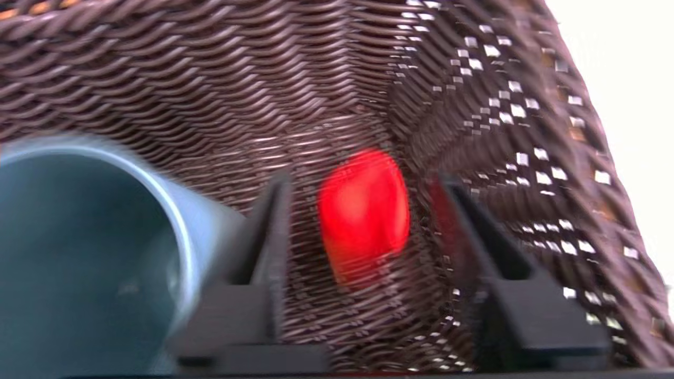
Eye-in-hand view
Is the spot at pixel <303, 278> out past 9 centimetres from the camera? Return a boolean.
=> True
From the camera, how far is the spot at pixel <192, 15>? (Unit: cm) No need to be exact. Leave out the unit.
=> 12
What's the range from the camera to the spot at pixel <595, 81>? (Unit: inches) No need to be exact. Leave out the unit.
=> 8
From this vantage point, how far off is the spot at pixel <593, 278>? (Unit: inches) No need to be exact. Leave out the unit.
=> 4
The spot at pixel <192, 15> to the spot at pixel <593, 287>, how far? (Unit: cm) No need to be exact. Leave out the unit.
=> 16
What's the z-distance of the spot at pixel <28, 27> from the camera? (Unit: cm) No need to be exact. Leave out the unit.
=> 11
